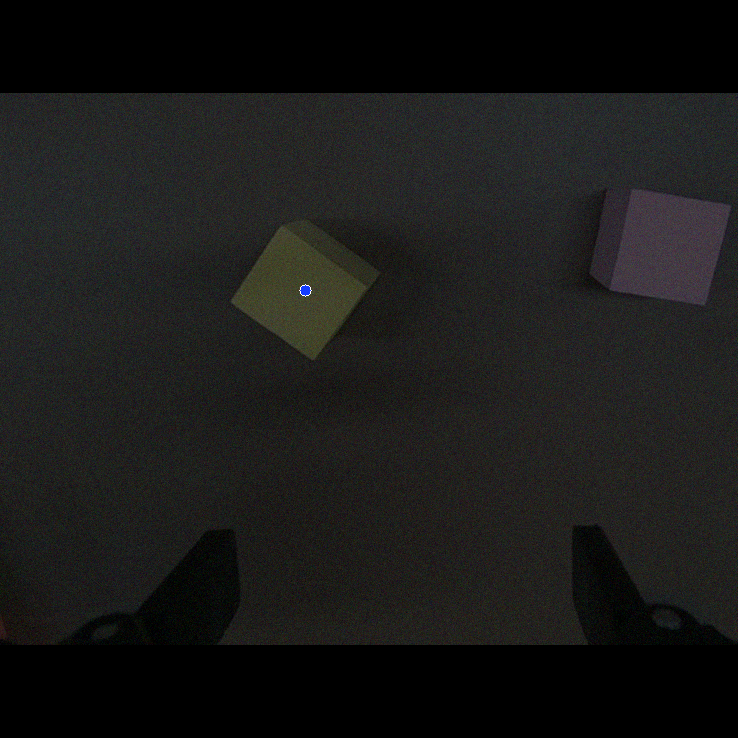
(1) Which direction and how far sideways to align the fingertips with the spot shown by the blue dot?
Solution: 7.2 centimetres left
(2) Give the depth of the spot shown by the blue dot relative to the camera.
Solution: 34.6 centimetres
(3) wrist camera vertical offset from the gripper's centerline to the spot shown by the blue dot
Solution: 6.1 centimetres up
